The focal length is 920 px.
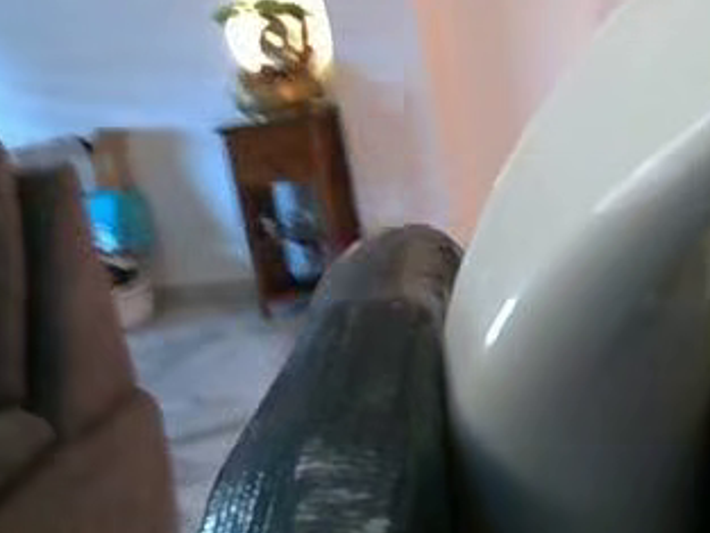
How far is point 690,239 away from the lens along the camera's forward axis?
55mm

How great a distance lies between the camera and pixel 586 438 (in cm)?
6.1

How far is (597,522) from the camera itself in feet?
0.212

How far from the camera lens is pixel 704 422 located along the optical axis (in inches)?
2.49

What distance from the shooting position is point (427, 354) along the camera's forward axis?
2.64 inches

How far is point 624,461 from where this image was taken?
0.062 metres

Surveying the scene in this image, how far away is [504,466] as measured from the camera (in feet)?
0.207

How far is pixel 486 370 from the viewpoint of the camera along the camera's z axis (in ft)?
0.201
